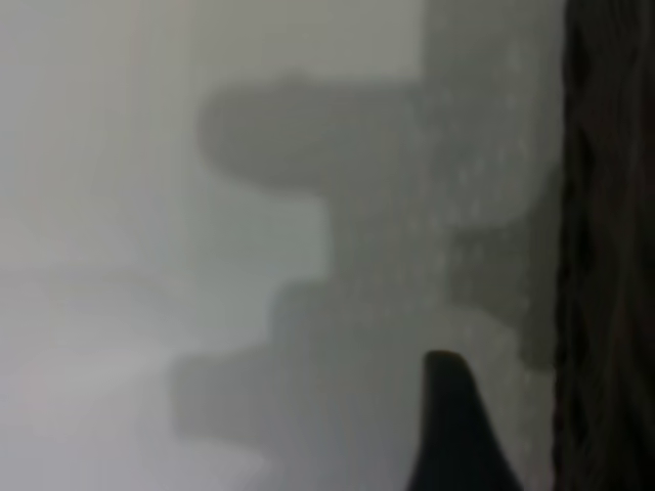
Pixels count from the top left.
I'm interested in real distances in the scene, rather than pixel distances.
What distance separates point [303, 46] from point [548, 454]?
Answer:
approx. 0.142 metres
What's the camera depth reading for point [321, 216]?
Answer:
approx. 0.186 metres
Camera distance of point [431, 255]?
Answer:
approx. 0.186 metres
